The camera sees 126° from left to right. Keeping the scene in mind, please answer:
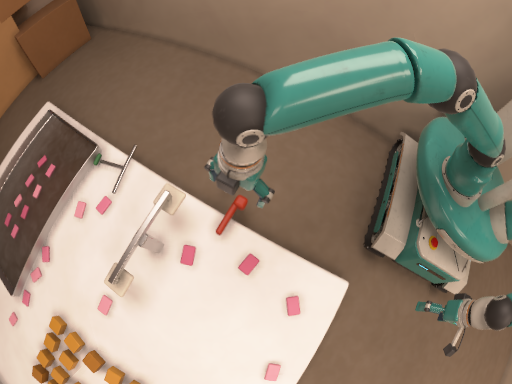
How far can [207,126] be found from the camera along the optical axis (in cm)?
90.6

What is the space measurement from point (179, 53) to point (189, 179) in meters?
0.770

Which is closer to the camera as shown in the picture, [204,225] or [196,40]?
[204,225]

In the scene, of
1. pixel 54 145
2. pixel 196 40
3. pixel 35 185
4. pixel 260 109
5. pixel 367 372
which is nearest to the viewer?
pixel 260 109

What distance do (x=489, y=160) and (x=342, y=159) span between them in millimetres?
602

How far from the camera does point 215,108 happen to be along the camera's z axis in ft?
0.766

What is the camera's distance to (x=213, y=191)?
81.1cm

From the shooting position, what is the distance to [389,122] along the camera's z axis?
0.897 metres

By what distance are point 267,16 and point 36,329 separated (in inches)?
59.95

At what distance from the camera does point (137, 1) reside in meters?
0.883

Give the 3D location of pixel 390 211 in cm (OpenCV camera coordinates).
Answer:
(44.4, 6.4, 68.1)

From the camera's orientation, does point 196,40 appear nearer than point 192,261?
No

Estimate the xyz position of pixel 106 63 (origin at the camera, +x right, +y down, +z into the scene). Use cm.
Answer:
(-87.1, -74.8, 101.9)

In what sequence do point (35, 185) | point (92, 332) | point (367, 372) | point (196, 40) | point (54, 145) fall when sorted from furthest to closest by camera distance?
1. point (196, 40)
2. point (54, 145)
3. point (35, 185)
4. point (367, 372)
5. point (92, 332)

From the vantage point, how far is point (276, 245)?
70.9 centimetres

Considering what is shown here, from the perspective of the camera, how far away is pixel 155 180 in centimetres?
74.1

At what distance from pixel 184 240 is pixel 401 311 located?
0.853 meters

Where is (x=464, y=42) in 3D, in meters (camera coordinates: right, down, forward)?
(0.669, -0.479, 0.419)

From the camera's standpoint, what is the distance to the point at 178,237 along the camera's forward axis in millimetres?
684

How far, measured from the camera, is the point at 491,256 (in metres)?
0.451

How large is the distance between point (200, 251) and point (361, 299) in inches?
23.08

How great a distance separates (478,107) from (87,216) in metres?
1.038

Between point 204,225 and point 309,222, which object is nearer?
point 204,225
